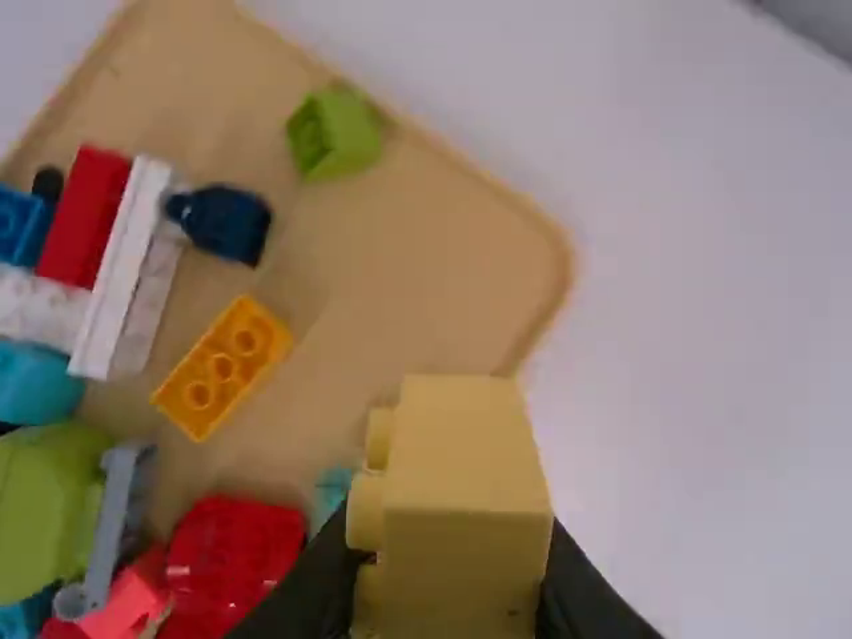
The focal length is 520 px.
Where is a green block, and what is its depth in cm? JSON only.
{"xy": [333, 133], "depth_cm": 23.4}
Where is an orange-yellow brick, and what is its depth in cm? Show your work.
Location: (222, 366)
Edge pixels: (174, 423), (271, 313)
Size in pixels = √((271 - 174)² + (423 - 313)²) = 147 px
Real size ≈ 6.7 cm
Depth = focal length · real size / size in pixels = 520 · 6.7 / 147 = 23.7 cm
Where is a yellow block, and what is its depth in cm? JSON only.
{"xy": [459, 499], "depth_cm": 6.3}
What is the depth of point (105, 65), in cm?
26.7
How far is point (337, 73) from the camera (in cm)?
26.2
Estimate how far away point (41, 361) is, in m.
0.233
